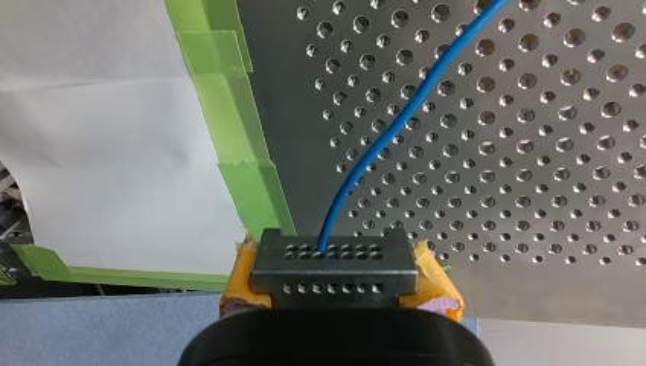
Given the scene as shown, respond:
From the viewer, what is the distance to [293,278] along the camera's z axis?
12.1 cm

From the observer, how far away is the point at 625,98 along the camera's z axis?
0.233 meters

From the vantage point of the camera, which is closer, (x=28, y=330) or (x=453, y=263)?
(x=453, y=263)

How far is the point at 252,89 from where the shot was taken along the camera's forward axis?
286 millimetres

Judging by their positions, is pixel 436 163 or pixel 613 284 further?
pixel 613 284

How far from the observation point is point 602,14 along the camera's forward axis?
0.698ft

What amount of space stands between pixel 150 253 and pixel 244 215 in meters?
0.135

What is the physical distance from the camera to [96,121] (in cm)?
35.0

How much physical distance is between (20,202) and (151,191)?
8.91 inches

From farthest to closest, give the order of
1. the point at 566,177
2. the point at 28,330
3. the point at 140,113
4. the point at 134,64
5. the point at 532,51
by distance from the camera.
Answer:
the point at 28,330, the point at 140,113, the point at 134,64, the point at 566,177, the point at 532,51

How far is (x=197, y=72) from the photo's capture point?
0.949ft

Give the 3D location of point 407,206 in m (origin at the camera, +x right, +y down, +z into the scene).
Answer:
(0.057, 0.007, 0.315)

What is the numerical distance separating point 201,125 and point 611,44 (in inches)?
9.57

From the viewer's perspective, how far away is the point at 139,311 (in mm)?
475

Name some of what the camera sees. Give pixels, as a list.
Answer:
- blue cable [396,130]

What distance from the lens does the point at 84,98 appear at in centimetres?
34.0

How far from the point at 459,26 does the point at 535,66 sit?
0.144ft

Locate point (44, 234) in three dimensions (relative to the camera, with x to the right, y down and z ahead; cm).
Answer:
(-28.8, 3.9, 47.3)
